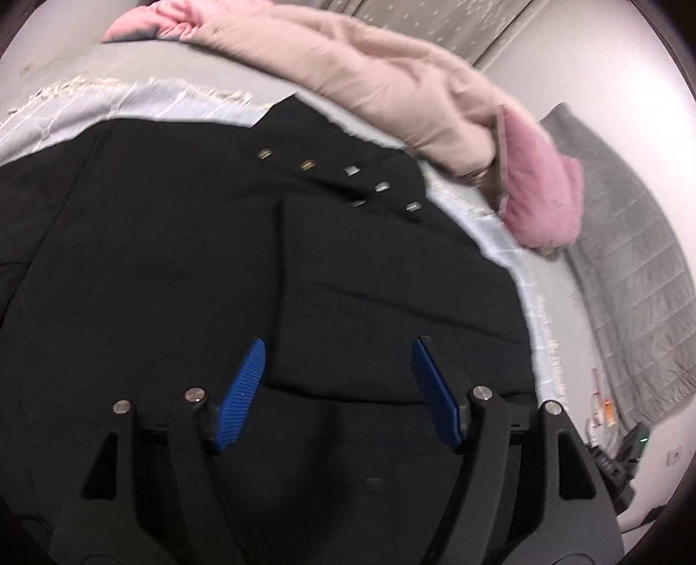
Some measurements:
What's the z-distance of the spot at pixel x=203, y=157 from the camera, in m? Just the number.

0.187

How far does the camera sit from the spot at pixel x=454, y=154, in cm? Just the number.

53.6

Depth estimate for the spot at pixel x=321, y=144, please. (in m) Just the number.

0.261

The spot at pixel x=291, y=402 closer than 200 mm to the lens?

Yes

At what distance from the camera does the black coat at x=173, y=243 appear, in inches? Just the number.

6.0

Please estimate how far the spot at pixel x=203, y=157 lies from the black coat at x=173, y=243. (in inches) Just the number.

3.4

